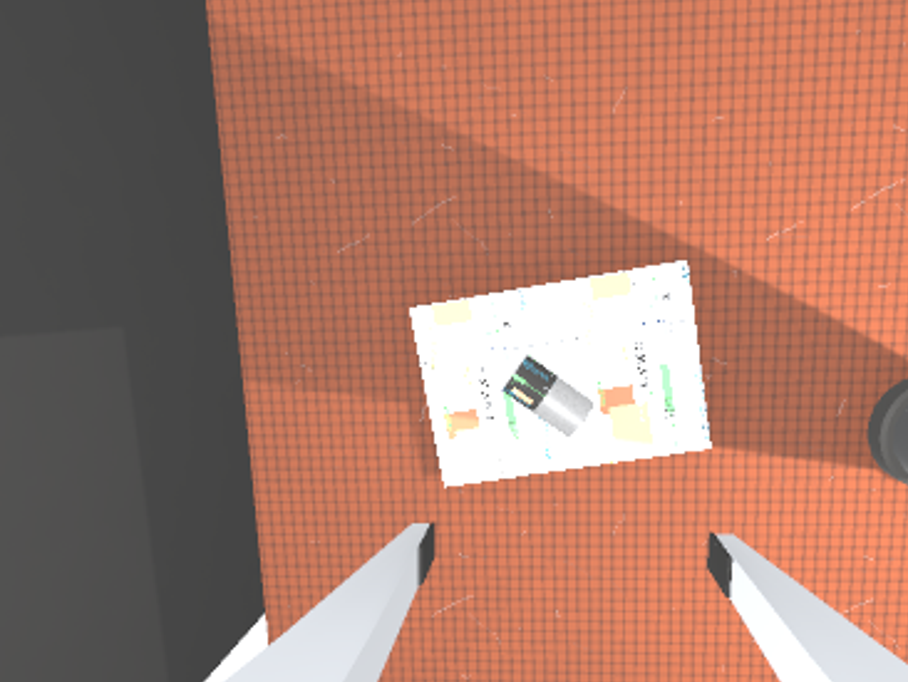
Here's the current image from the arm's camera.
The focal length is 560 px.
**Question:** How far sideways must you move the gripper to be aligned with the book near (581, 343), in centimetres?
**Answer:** Right 2.0 cm.

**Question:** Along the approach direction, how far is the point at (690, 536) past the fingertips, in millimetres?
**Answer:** About 281 mm.

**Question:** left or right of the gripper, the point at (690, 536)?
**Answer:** Right.

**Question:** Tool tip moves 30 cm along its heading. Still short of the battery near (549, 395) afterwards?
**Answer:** No.

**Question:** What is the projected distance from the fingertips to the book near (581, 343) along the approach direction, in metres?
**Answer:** About 0.257 m.

